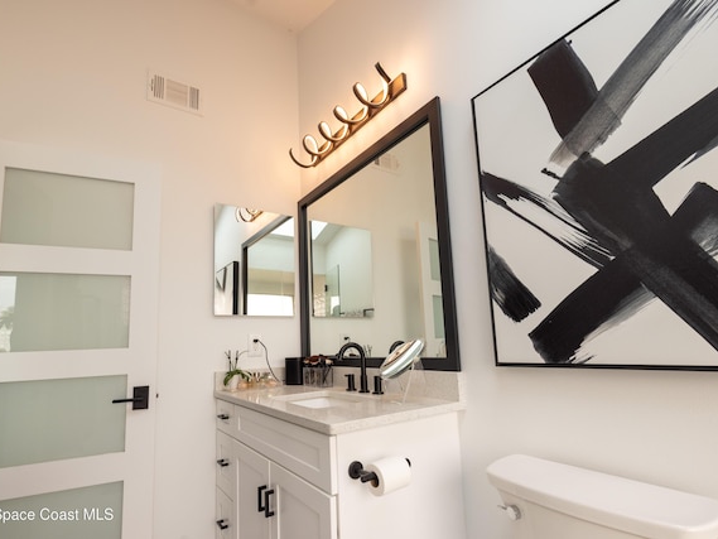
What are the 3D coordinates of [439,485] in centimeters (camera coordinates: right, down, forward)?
(27, 74, 138)

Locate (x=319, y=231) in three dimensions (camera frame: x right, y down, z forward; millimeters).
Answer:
(-236, -226, 2378)

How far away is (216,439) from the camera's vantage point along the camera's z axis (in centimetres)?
205

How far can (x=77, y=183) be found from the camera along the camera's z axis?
6.21 feet

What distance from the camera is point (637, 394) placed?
103 centimetres

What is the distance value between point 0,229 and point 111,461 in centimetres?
113

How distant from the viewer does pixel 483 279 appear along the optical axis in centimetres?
141

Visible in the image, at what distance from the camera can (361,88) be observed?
1952 millimetres

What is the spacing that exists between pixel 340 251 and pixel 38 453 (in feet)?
5.34

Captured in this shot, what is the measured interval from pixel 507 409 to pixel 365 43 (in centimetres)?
189

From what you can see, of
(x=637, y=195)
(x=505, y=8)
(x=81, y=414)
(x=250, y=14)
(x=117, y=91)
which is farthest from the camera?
(x=250, y=14)

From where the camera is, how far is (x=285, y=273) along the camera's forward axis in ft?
8.01

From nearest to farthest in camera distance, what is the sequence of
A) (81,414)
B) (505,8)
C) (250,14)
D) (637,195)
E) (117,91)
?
1. (637,195)
2. (505,8)
3. (81,414)
4. (117,91)
5. (250,14)

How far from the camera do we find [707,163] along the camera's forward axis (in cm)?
92

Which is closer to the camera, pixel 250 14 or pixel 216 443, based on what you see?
pixel 216 443

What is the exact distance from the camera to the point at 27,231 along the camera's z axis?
175 centimetres

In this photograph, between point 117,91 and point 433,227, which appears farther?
point 117,91

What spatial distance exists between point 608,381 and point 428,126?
3.72 ft

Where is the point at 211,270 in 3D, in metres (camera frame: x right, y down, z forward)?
(-0.82, 0.01, 2.20)

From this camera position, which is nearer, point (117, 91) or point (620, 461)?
point (620, 461)

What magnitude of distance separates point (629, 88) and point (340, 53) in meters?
1.70

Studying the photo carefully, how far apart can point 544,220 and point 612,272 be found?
245mm

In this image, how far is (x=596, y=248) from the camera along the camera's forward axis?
3.59 ft
